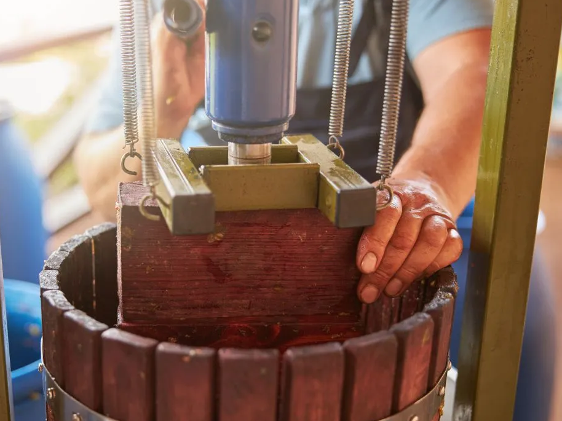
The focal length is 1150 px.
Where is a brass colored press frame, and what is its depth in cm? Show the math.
Location: (259, 185)
Edges: (160, 183), (374, 187)
Size in the image = √((374 - 160)² + (187 - 183)²) = 214 px
Physical size ≈ 20.0 cm
Depth = focal length × physical size / size in the image = 1150 × 20.0 / 214 = 107.5 cm
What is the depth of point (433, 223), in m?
1.168
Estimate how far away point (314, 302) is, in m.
1.181
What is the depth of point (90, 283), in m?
1.254
